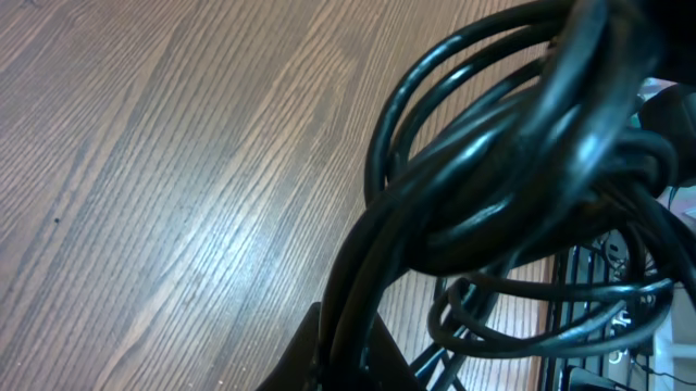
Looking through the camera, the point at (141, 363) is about 27.6 cm away.
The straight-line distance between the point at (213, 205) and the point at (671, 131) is 41.1 cm.
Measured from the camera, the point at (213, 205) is 32.9 cm away.
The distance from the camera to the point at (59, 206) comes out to 29.8 cm.
